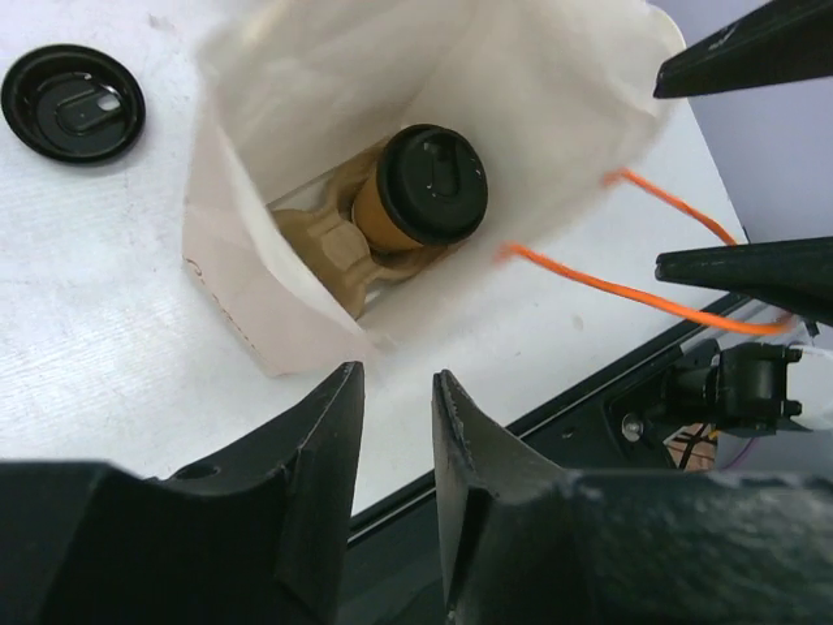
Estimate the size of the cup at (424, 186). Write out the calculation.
Actual size ≈ 9.5 cm
Endpoints: (359, 195), (485, 178)
Size in pixels = √((485 − 359)² + (195 − 178)²) = 127 px
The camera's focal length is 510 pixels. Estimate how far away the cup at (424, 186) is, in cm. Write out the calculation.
Distance from the camera = focal length × actual size ÷ size in pixels = 510 × 9.5 ÷ 127 = 38.1 cm
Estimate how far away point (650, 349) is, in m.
0.582
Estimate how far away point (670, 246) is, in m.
0.628
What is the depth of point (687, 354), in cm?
59.5
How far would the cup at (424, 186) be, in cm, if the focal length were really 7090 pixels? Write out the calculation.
Distance from the camera = focal length × actual size ÷ size in pixels = 7090 × 9.5 ÷ 127 = 530.4 cm
